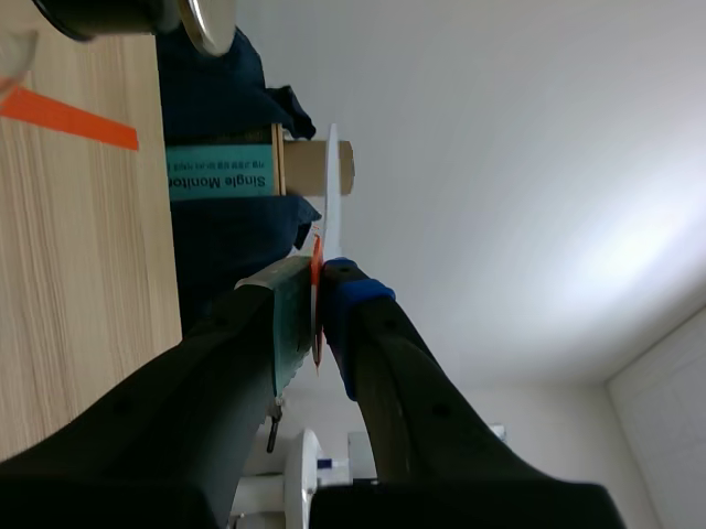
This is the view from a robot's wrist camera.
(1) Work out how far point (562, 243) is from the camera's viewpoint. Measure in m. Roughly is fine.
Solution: Its depth is about 1.39 m.
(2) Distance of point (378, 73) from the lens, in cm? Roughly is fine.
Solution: 91 cm or so.
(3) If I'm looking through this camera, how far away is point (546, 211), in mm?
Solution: The depth is 1266 mm.
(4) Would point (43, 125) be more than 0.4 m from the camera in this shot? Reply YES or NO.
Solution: NO
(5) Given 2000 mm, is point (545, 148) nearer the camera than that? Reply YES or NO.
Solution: YES
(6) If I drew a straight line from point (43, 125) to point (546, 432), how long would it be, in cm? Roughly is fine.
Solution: My estimate is 260 cm.
